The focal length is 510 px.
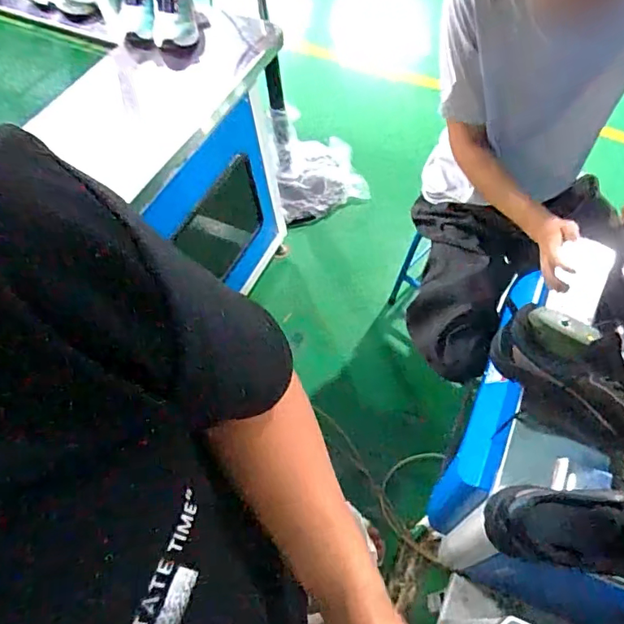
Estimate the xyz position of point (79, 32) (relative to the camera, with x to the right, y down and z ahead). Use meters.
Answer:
(-0.593, -0.725, 1.434)

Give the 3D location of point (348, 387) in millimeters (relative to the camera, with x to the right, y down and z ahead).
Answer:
(134, 263, 1742)

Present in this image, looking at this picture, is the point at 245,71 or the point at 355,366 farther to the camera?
the point at 355,366

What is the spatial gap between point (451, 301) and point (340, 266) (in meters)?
0.830

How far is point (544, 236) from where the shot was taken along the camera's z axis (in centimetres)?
90.0

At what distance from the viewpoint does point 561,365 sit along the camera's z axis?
0.719 m

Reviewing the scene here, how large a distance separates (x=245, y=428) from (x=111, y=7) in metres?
1.353

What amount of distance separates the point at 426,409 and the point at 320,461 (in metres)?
1.259

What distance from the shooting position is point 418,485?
1.477m

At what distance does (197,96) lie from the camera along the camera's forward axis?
55.75 inches

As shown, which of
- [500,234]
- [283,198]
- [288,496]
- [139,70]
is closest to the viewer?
[288,496]

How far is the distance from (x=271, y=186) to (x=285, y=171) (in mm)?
79

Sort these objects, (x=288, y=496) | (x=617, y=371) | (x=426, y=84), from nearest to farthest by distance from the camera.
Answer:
(x=288, y=496) → (x=617, y=371) → (x=426, y=84)

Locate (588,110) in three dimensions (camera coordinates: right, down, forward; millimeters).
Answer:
(559, -406, 965)

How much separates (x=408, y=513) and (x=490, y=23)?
1.234 m

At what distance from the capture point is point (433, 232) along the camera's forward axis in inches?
46.41

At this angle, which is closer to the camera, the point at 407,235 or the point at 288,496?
the point at 288,496

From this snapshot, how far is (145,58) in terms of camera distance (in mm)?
1336

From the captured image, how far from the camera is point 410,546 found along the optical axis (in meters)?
1.386

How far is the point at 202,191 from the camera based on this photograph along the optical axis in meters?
1.522

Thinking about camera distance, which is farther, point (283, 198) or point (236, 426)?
point (283, 198)

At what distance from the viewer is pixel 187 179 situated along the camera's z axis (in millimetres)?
1460

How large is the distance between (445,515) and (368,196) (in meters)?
1.285
